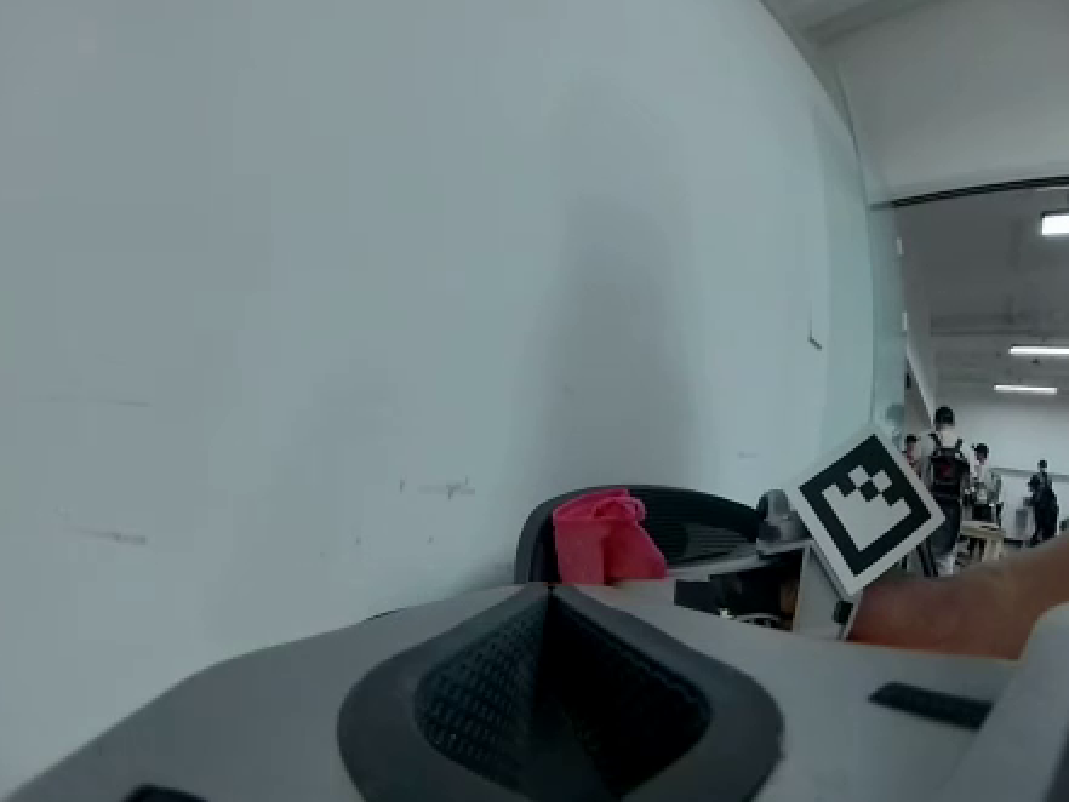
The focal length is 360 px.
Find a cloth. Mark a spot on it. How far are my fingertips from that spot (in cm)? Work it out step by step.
Where the fingertips would meet: pixel (570, 573), depth ≈ 11.0 cm
Cloth: pixel (604, 534), depth ≈ 21.4 cm
Forward = object depth - fingertip depth = 21.4 - 11.0 = 10.4 cm
Right of the fingertips ≈ 2.8 cm
Down from the fingertips ≈ 2.5 cm
Total distance = sqrt(forward^2 + right^2 + down^2) = sqrt(10.4^2 + 2.8^2 + 2.5^2) = 11.1 cm
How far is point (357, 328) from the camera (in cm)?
27.6
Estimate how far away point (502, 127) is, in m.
0.332
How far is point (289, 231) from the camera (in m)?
0.242
